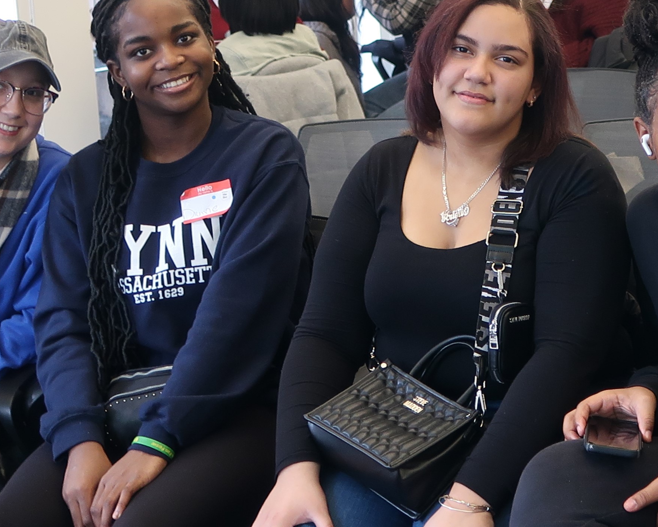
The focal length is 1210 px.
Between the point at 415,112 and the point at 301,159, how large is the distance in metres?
0.26

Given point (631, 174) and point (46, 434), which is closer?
point (46, 434)

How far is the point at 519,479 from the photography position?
179cm

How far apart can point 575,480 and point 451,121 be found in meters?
0.64

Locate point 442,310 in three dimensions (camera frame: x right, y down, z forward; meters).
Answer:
(0.18, 0.08, 1.95)

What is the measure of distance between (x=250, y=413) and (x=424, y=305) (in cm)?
41

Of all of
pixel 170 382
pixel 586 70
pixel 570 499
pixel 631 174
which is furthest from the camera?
pixel 586 70

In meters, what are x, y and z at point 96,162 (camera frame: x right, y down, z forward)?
(-0.45, -0.19, 2.32)

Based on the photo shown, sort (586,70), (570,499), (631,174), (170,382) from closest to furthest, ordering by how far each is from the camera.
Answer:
(570,499), (170,382), (631,174), (586,70)

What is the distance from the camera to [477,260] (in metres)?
1.94

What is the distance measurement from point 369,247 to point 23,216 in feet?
2.45

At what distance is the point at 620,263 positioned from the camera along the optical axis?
190 centimetres

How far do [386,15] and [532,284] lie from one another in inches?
124

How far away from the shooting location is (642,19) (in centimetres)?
179

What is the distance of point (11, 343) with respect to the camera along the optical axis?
2.30m

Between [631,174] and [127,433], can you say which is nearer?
[127,433]

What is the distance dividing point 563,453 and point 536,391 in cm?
12

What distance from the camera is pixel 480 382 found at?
1.90m

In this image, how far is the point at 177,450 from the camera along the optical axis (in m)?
2.07

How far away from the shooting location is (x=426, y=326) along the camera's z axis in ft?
6.47

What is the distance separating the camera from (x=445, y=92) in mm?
2017

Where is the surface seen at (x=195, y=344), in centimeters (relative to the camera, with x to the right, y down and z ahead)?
(-23, 14, 211)

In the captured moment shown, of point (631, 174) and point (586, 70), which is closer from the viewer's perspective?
point (631, 174)
